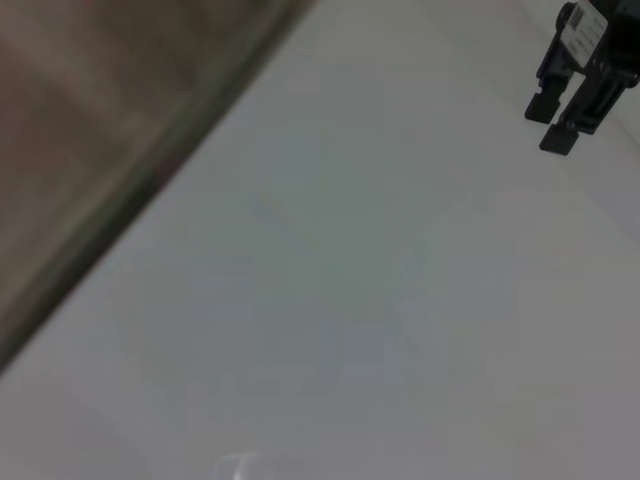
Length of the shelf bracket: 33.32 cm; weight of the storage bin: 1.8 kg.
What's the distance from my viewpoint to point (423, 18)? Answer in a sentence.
Point (423, 18) sits about 20.3 inches away.
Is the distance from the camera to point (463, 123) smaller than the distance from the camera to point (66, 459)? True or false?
false
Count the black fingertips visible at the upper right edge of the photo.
Two
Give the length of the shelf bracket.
33.32 cm
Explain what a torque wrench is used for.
A torque wrench is used to tighten nuts and bolts to a specific torque.
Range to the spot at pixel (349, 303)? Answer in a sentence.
I'd estimate 18.2 inches.
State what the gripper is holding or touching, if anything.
The gripper doesn't appear to be holding anything.
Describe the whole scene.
A plain, pale grey surface fills most of the view. A blurry brownish object with a dark edge cuts diagonally across the upper left corner, and a black gripper reaches in from the upper right. A small, faint, shiny shape is just visible at the bottom edge.
